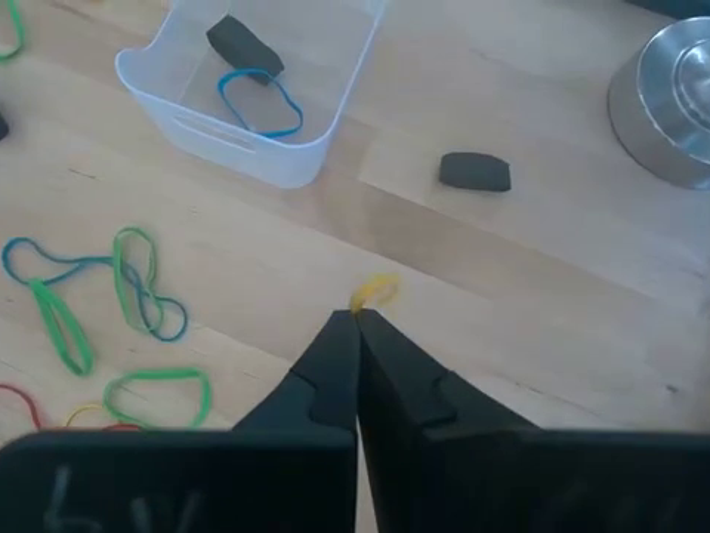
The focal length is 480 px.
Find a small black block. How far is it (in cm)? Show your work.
Position in the image: (472, 171)
Edges: (441, 166), (509, 176)
Apparent size = sqrt((509 - 441)^2 + (176 - 166)^2) = 69 px
Physical size ≈ 4.9 cm
Depth = focal length * physical size / apparent size = 480 * 4.9 / 69 = 34.1 cm
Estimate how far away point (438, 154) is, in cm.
36.5
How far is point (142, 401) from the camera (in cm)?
31.4
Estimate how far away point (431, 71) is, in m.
0.383
